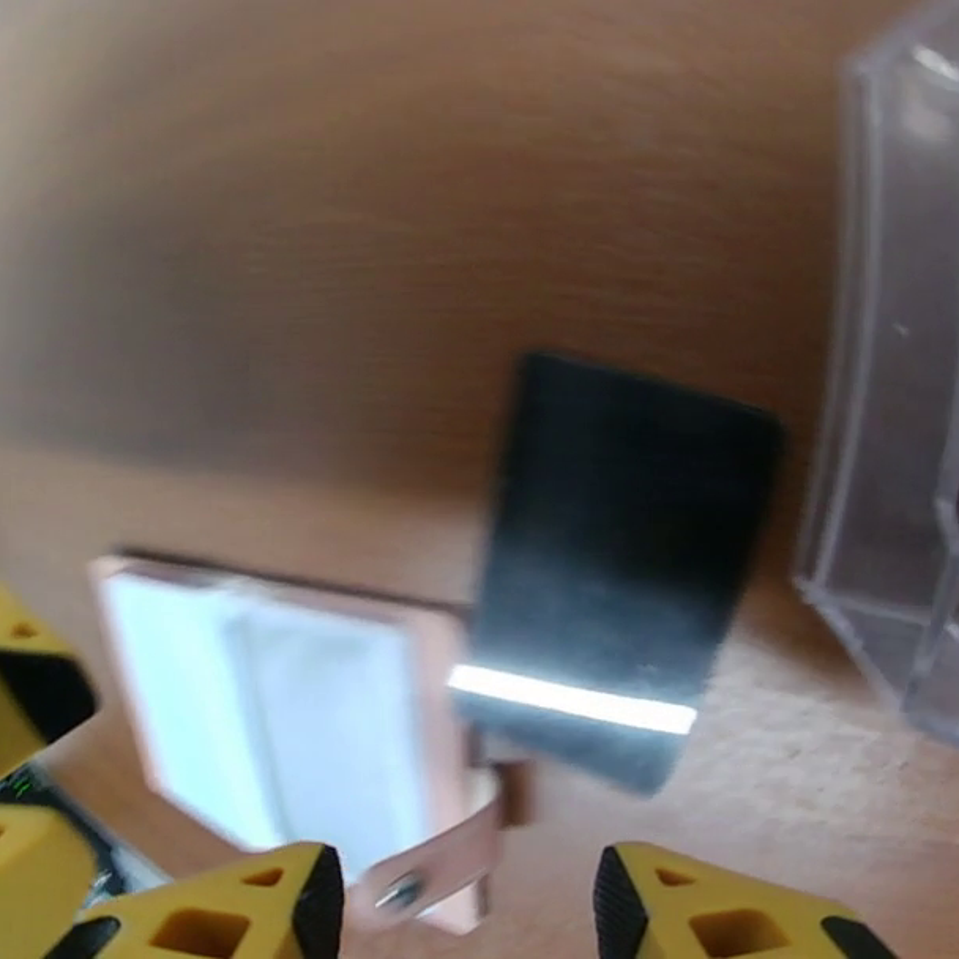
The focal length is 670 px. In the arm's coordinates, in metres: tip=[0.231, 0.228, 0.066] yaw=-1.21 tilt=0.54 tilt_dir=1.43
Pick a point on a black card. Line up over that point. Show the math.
Black card: pixel (634, 481)
Spot straight below the gripper: (617, 703)
Error right in the image ≈ 0.001 m
Error up in the image ≈ 0.048 m
Image right, in the arm's axes = (cos(yaw), sin(yaw)) = (cos(-1.21), sin(-1.21)) = (0.353, -0.936)
Image up, in the arm's axes = (-sin(yaw), cos(yaw)) = (0.936, 0.353)
Move = error right · image right + error up · image up = 0.001 · (0.353, -0.936) + 0.048 · (0.936, 0.353) = (0.045, 0.016) m
Target = tip + move = (0.231, 0.228) + (0.045, 0.016) = (0.276, 0.244) m
Distance to move = √(0.045² + 0.016²) = 0.048 m
Lined up before the move (within 0.02 m)? 0.048 ≥ 0.02, so no
